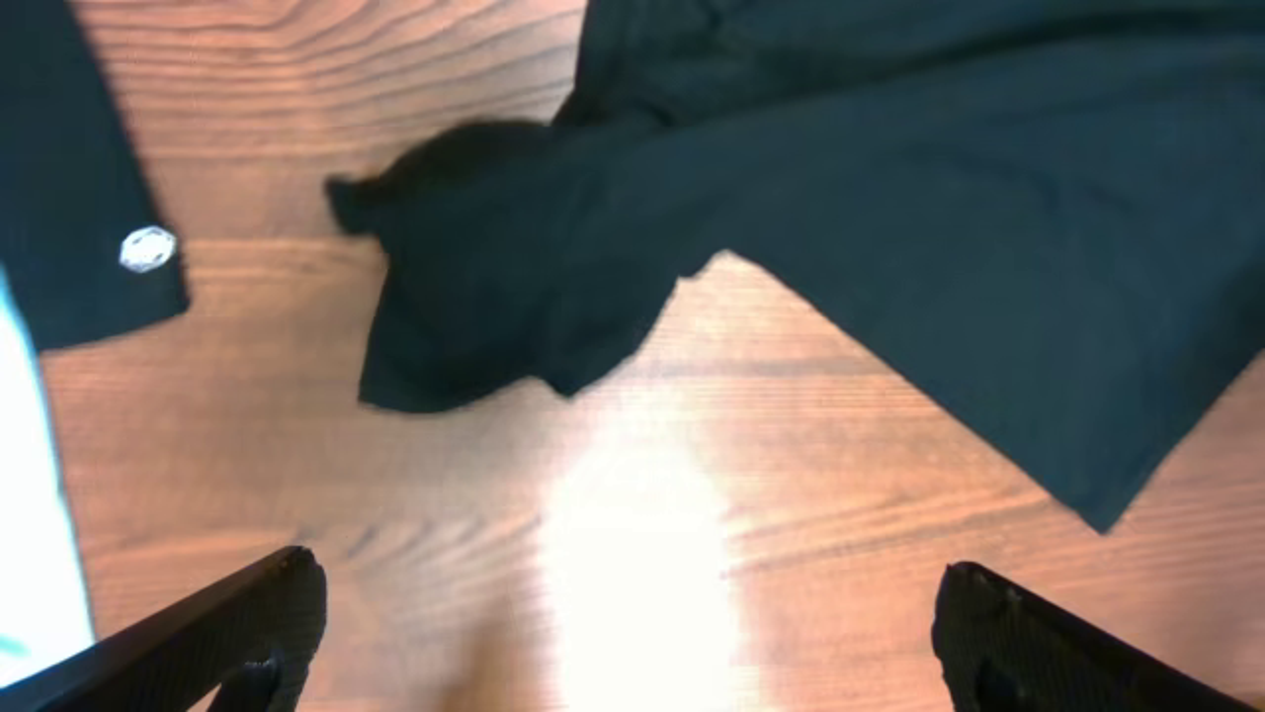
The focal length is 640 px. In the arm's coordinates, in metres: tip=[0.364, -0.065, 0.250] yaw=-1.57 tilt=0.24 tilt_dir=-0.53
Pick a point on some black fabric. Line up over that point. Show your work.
Black fabric: at (977, 161)
Going straight down, the gripper lands at: (576, 302)
Offset right in the picture ≈ 0.218 m
Offset up in the picture ≈ 0.077 m
Picture right, in the arm's axes = (cos(yaw), sin(yaw)) = (cos(-1.57), sin(-1.57)) = (0.001, -1.000)
Picture up, in the arm's axes = (-sin(yaw), cos(yaw)) = (1.000, 0.001)
Move = offset right × picture right + offset up × picture up = 0.218 × (0.001, -1.000) + 0.077 × (1.000, 0.001) = (0.077, -0.218) m
New position = tip + move = (0.364, -0.065) + (0.077, -0.218) = (0.441, -0.283) m
Length of the move = √(0.077² + (-0.218)²) = 0.231 m
Lined up already (within 0.02 m)? 0.231 ≥ 0.02, so no
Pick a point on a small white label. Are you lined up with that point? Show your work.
Small white label: at (147, 250)
Going straight down, the gripper lands at: (576, 302)
Offset right in the picture ≈ -0.203 m
Offset up in the picture ≈ 0.027 m
Picture right, in the arm's axes = (cos(yaw), sin(yaw)) = (cos(-1.57), sin(-1.57)) = (0.001, -1.000)
Picture up, in the arm's axes = (-sin(yaw), cos(yaw)) = (1.000, 0.001)
Move = offset right × picture right + offset up × picture up = -0.203 × (0.001, -1.000) + 0.027 × (1.000, 0.001) = (0.027, 0.203) m
New position = tip + move = (0.364, -0.065) + (0.027, 0.203) = (0.391, 0.138) m
Length of the move = √(0.027² + 0.203²) = 0.205 m
Lined up (within 0.02 m)? 0.205 ≥ 0.02, so no
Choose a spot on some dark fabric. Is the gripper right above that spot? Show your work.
Dark fabric: at (76, 204)
Going straight down, the gripper lands at: (576, 302)
Offset right in the picture ≈ -0.234 m
Offset up in the picture ≈ 0.048 m
Picture right, in the arm's axes = (cos(yaw), sin(yaw)) = (cos(-1.57), sin(-1.57)) = (0.001, -1.000)
Picture up, in the arm's axes = (-sin(yaw), cos(yaw)) = (1.000, 0.001)
Move = offset right × picture right + offset up × picture up = -0.234 × (0.001, -1.000) + 0.048 × (1.000, 0.001) = (0.048, 0.234) m
New position = tip + move = (0.364, -0.065) + (0.048, 0.234) = (0.412, 0.169) m
Length of the move = √(0.048² + 0.234²) = 0.239 m
Lined up (within 0.02 m)? 0.239 ≥ 0.02, so no
